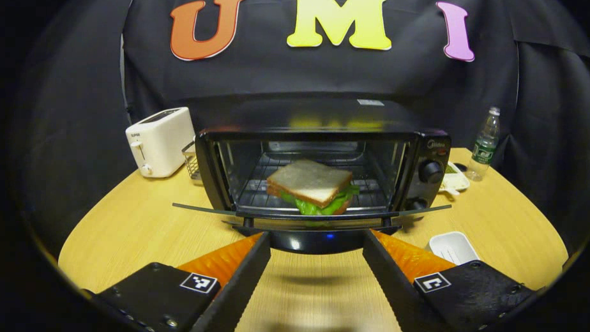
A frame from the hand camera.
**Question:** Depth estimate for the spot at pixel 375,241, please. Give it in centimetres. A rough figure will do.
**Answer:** 12 cm.

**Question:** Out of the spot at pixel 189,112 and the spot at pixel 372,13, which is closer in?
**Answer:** The spot at pixel 372,13.

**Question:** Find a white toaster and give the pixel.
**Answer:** 159,140

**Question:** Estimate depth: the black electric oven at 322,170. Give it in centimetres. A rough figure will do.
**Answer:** 32 cm.

